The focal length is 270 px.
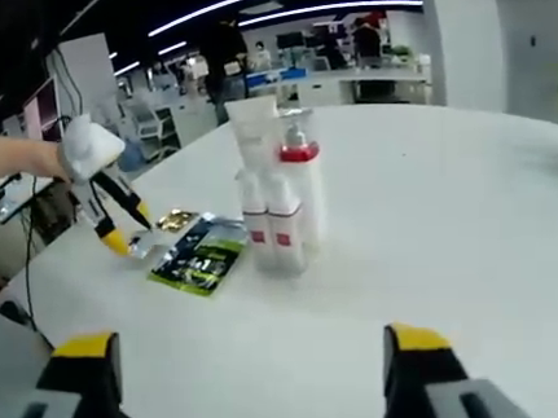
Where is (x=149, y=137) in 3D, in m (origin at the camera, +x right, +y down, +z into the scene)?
(-1.710, -0.966, 3.248)

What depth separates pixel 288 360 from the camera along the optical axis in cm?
20.9

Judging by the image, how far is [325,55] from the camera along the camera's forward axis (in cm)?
381.4

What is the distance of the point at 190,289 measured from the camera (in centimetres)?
30.4

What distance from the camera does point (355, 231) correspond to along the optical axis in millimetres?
350

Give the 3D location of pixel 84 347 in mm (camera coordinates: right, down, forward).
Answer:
(-75, 55, 76)

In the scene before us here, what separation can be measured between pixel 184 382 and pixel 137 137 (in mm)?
3784

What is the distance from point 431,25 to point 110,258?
117.97 inches

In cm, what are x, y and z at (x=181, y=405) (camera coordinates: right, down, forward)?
(-7.8, 16.9, 17.6)

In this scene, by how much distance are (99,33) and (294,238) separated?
5.522m

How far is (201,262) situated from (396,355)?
29.7cm

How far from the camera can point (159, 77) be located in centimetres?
396.8

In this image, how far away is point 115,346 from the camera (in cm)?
8.7

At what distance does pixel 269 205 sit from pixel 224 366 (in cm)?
16.0

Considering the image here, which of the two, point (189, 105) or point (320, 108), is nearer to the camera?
point (320, 108)

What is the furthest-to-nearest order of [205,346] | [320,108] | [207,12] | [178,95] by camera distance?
[207,12]
[178,95]
[320,108]
[205,346]

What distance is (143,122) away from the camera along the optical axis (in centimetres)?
319.8

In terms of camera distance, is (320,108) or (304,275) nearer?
(304,275)

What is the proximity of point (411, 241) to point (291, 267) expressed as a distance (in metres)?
0.155

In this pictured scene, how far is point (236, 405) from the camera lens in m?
0.176

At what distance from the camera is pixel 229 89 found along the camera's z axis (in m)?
2.302

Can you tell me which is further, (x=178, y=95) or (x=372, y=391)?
(x=178, y=95)

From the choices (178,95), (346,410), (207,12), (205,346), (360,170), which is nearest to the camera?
(346,410)
